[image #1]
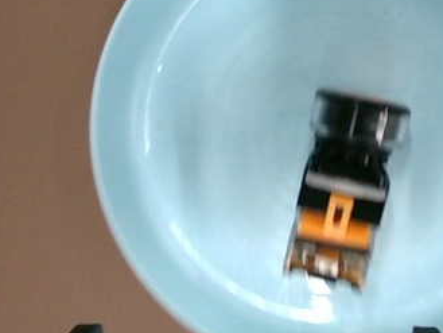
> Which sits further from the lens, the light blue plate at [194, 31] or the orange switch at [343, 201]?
The light blue plate.
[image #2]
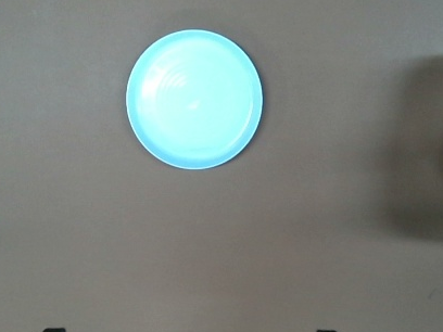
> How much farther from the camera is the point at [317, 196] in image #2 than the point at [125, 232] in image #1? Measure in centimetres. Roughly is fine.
39 cm.
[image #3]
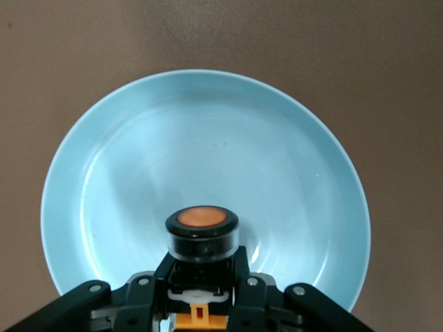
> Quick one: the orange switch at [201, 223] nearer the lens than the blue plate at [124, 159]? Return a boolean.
True
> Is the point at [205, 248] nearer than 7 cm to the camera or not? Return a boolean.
False
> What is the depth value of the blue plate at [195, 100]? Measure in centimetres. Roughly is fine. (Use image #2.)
Approximately 59 cm.
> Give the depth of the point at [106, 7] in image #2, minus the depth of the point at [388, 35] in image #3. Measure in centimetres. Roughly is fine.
44 cm.
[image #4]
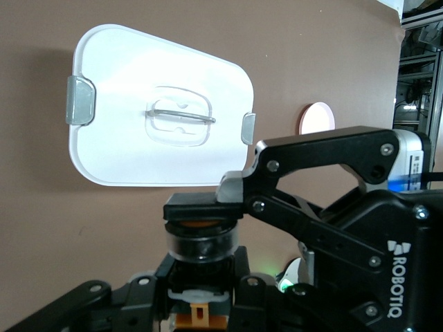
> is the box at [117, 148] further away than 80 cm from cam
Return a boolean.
False
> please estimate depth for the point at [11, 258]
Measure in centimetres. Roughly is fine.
Approximately 47 cm.
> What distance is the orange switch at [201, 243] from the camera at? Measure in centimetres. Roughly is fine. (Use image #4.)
Approximately 12 cm.
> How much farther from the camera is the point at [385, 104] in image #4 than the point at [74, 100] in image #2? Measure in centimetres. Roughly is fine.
60 cm.
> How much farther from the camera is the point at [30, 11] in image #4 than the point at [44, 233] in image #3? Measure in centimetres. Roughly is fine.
28 cm.
